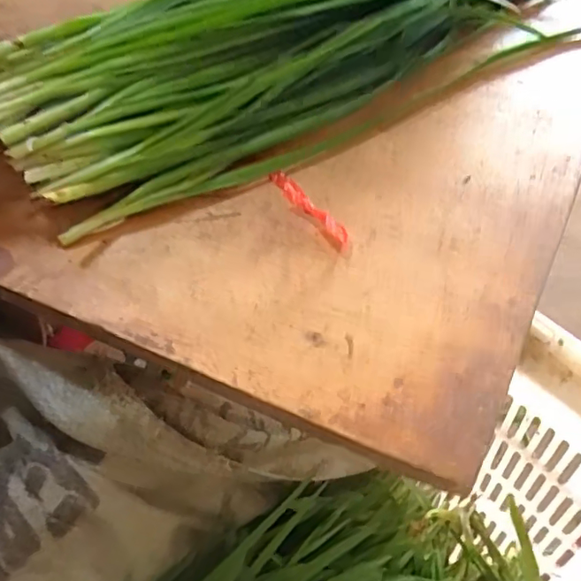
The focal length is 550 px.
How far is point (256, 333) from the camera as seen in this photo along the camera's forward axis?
0.809ft

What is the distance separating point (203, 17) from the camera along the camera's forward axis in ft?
1.085

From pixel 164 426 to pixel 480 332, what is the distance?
155 mm

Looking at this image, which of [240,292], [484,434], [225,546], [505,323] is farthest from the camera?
[225,546]

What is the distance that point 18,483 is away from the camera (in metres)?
0.271

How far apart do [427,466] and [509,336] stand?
0.236 feet

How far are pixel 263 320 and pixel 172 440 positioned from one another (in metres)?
0.077

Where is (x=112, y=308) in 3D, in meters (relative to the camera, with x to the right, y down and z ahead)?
(-0.080, 0.009, 0.261)

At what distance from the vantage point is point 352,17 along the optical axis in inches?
13.70

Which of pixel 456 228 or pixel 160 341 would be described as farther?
pixel 456 228

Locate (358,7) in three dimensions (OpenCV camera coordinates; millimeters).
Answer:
(44, -175, 349)

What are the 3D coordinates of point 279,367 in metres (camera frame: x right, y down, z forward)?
(-0.004, 0.033, 0.234)

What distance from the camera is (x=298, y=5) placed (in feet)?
1.116

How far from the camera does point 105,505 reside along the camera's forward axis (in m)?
0.266

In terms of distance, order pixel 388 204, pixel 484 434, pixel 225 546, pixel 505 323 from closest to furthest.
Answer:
1. pixel 484 434
2. pixel 505 323
3. pixel 388 204
4. pixel 225 546

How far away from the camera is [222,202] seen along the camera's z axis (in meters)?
0.303

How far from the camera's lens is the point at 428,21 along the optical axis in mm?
383

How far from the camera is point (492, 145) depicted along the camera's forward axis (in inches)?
12.49

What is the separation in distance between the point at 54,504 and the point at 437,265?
21.3 centimetres

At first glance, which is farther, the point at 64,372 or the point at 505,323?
the point at 64,372

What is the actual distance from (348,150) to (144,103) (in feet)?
0.368

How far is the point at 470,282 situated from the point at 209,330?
123 millimetres

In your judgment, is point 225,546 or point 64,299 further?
point 225,546
